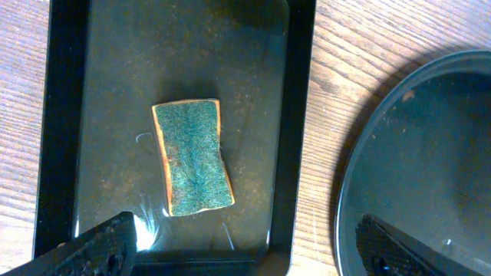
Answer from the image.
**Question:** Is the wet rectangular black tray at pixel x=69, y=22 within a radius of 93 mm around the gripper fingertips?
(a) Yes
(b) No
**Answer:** (b)

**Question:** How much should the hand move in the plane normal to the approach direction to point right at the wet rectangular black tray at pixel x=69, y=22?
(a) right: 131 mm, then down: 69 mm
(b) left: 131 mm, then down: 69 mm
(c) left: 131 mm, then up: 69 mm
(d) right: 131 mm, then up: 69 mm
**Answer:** (c)

